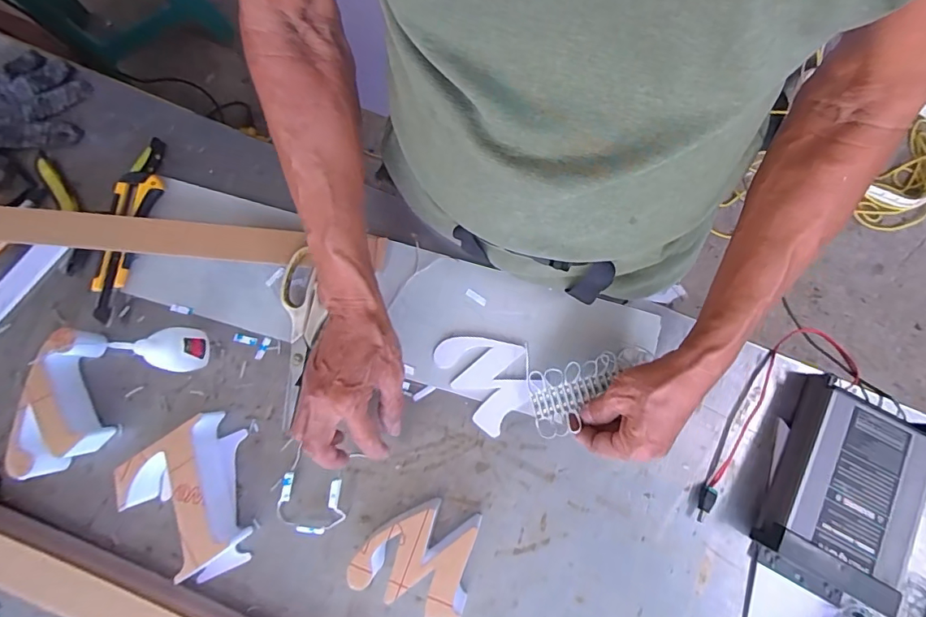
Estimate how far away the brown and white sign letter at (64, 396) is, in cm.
47.6
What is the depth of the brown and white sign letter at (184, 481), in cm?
45.6
